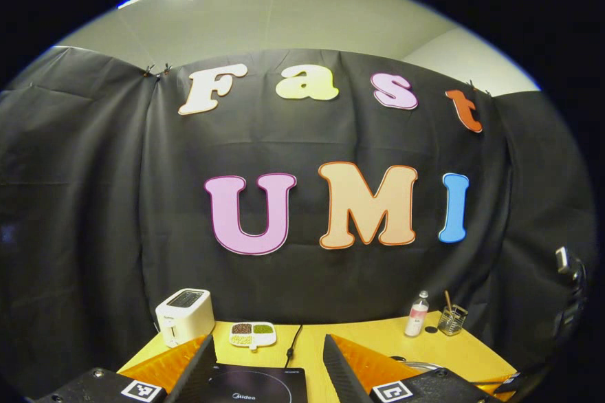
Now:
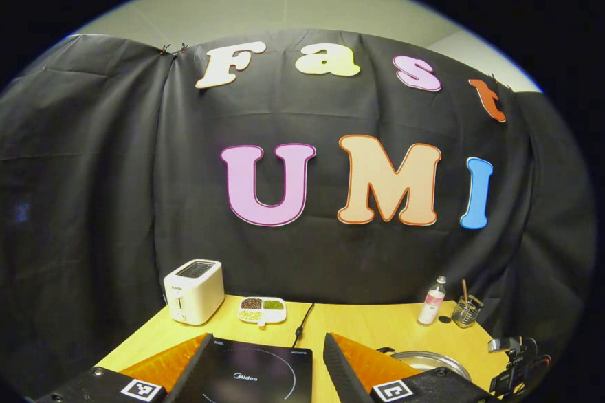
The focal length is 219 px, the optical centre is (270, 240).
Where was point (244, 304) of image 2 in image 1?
[234, 329]
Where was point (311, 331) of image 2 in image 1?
[301, 351]
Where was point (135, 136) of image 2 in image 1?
[120, 165]
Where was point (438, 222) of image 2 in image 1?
[416, 240]
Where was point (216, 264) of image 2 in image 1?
[205, 293]
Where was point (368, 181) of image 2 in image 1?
[348, 207]
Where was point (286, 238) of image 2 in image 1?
[271, 265]
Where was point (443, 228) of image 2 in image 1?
[422, 245]
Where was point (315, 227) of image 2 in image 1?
[298, 254]
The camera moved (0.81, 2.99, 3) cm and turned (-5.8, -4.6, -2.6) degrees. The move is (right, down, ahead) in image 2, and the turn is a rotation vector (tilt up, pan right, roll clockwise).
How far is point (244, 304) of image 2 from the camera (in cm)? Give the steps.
In image 1: (234, 329)
Lens distortion: too large to triangulate
Estimated depth: about 70.4 cm
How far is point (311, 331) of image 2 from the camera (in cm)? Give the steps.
In image 1: (301, 351)
Lens distortion: too large to triangulate
Estimated depth: about 58.5 cm
